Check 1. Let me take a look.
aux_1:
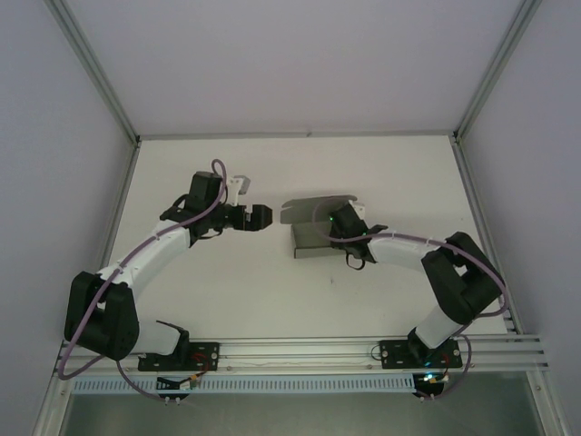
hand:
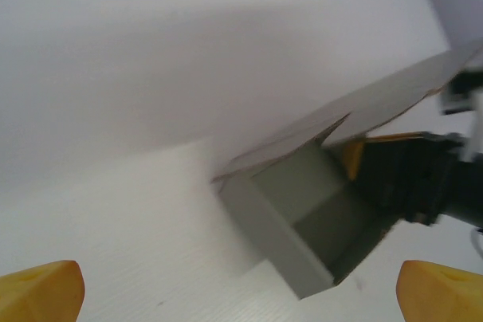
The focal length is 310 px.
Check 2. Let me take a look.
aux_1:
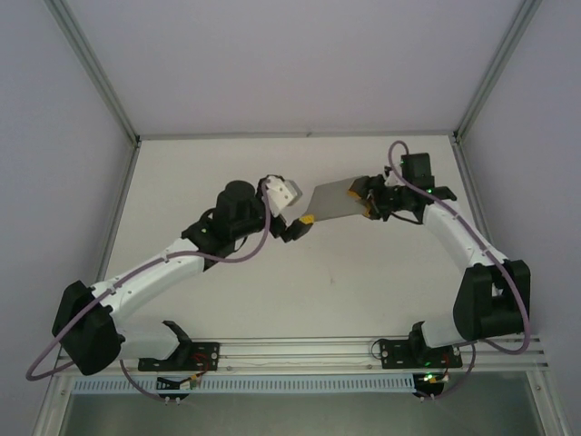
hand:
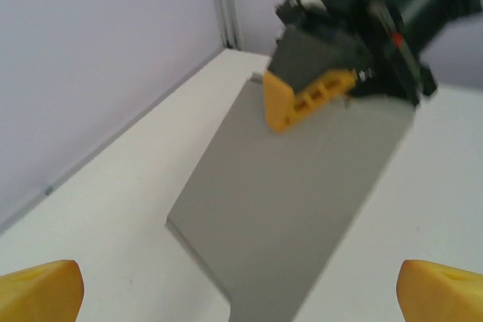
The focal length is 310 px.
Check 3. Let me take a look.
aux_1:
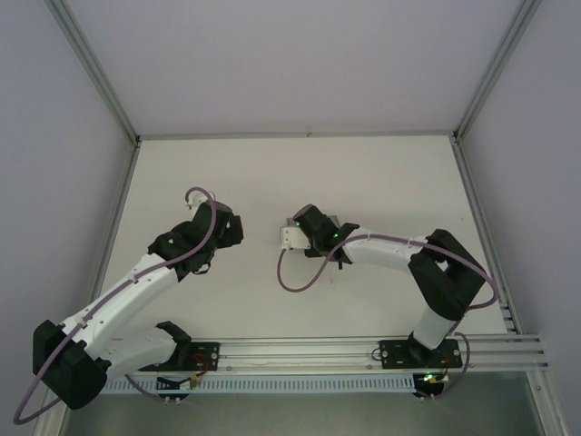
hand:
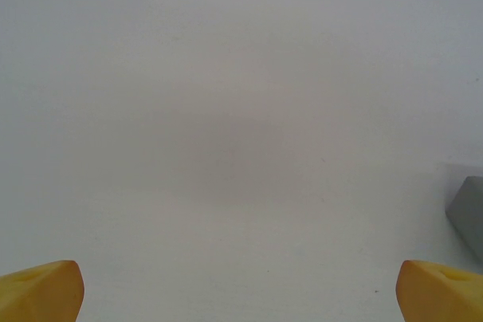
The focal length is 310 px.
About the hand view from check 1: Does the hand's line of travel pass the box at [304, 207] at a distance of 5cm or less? No
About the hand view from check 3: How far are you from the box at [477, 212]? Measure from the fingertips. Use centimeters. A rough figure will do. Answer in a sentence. I estimate 23cm.
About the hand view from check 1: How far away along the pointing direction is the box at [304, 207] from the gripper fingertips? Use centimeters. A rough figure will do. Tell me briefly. Approximately 17cm.
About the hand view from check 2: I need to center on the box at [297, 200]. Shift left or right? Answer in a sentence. It's right for the box at [297, 200].
